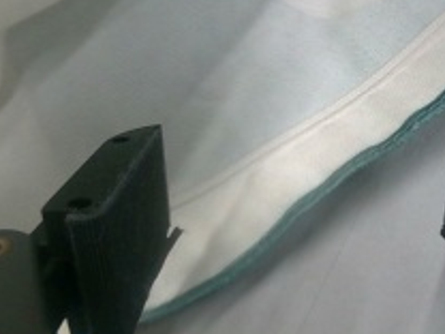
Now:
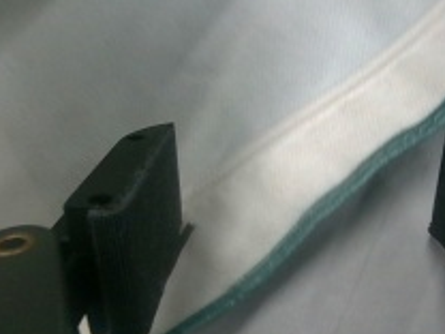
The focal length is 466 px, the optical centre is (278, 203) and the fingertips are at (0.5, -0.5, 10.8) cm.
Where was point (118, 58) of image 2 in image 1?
[139, 84]
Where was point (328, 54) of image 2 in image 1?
[313, 88]
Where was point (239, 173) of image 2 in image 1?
[235, 179]
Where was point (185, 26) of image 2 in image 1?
[197, 62]
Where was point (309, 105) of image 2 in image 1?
[295, 127]
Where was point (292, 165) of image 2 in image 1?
[279, 173]
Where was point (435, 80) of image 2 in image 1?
[396, 110]
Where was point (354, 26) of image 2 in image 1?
[335, 67]
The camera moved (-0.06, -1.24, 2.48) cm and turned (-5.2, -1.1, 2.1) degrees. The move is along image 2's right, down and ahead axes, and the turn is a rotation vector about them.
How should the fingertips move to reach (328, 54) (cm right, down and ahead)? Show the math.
Same point in image 1: (313, 88)
Lens distortion: small
With the camera's turn undone = (313, 88) rotated by (5.2, 1.1, -2.1) degrees = (318, 40)
Shift in y = 40 - 54 = -14 px
Pixels from centre = 40 - 203 = -163 px
Depth = (focal length · move down - pixels from centre · move ahead) / shift = (466 · (-1.24) - (-163) · 2.48) / (-14) = (-577.84 - (-404.24)) / (-14) = -173.6 / (-14) = 12.4 cm
Right of the camera = (x - centre x) · depth / focal length = (328 - 278) · 12.4 / 466 = 1.3 cm
Down from the camera = (y - centre y) · depth / focal length = (54 - 203) · 12.4 / 466 = -4.0 cm
Offset = (right, down, depth) - fingertips = (1.3, -4.0, 12.4) - (0.5, -0.5, 10.8) = (0.8, -3.5, 1.6) cm
Would closing now pinch that exact spot? no
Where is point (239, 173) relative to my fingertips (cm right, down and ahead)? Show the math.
Same point in image 1: (235, 179)
Lens distortion: small
With the camera's turn undone = (235, 179) rotated by (5.2, 1.1, -2.1) degrees = (242, 138)
Shift in y = 138 - 173 = -35 px
Pixels from centre = 138 - 203 = -65 px
Depth = (focal length · move down - pixels from centre · move ahead) / shift = (466 · (-1.24) - (-65) · 2.48) / (-35) = (-577.84 - (-161.2)) / (-35) = -416.64 / (-35) = 11.9 cm
Right of the camera = (x - centre x) · depth / focal length = (239 - 278) · 11.9 / 466 = -1.0 cm
Down from the camera = (y - centre y) · depth / focal length = (173 - 203) · 11.9 / 466 = -0.8 cm
Offset = (right, down, depth) - fingertips = (-1.0, -0.8, 11.9) - (0.5, -0.5, 10.8) = (-1.5, -0.3, 1.1) cm
Would closing now pinch that exact spot? maybe
